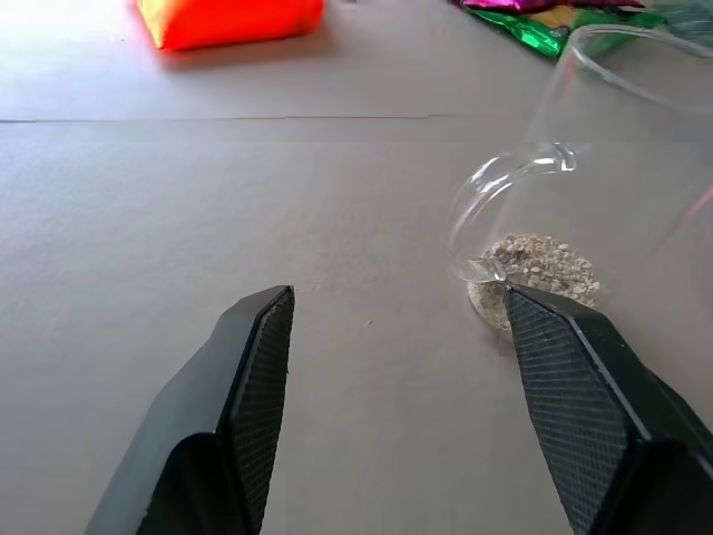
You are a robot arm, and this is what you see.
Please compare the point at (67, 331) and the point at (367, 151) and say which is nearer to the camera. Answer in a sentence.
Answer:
The nearer to the camera, of the point at (67, 331) and the point at (367, 151), is the point at (67, 331).
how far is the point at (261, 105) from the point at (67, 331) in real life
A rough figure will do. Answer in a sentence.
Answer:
The distance from the point at (67, 331) to the point at (261, 105) is 8 inches.
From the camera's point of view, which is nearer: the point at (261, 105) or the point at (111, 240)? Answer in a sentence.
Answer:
Out of the point at (261, 105) and the point at (111, 240), closest to the camera is the point at (111, 240).
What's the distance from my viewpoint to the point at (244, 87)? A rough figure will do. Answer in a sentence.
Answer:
The camera sees the point at (244, 87) at a depth of 13 inches.
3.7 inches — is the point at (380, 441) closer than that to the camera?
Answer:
Nope
